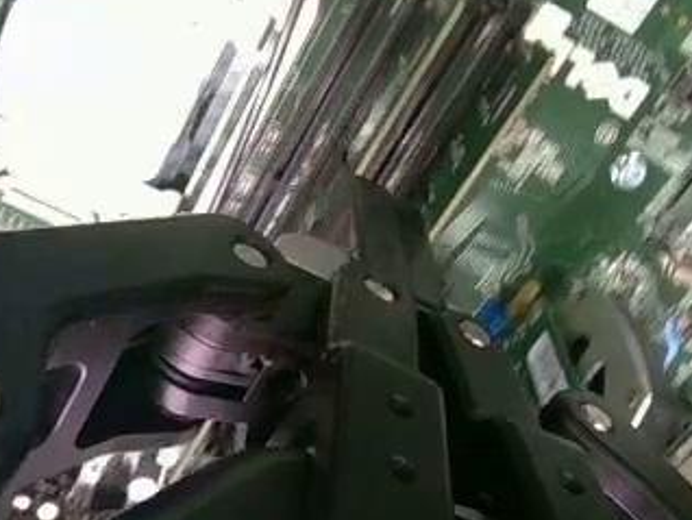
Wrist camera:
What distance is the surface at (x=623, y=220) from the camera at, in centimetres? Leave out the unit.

21.7

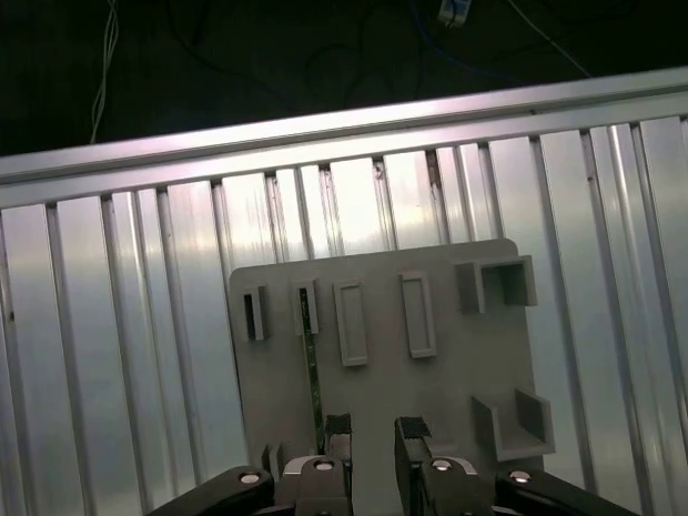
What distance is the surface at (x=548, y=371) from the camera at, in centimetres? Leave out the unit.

31.7

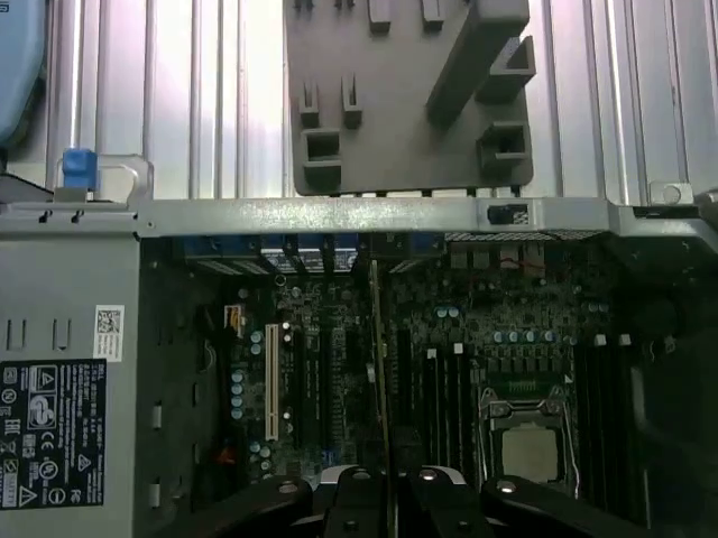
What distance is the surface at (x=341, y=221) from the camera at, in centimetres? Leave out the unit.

20.7

